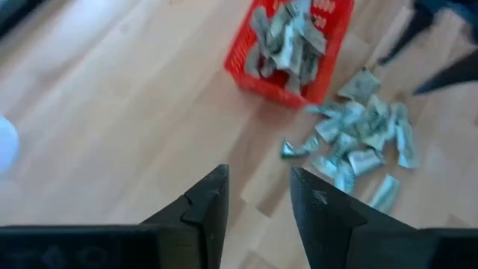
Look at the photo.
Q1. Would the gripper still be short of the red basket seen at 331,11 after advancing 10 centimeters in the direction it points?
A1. Yes

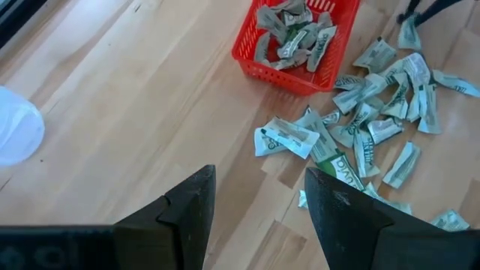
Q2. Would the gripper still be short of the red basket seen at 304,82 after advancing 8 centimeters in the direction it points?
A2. Yes

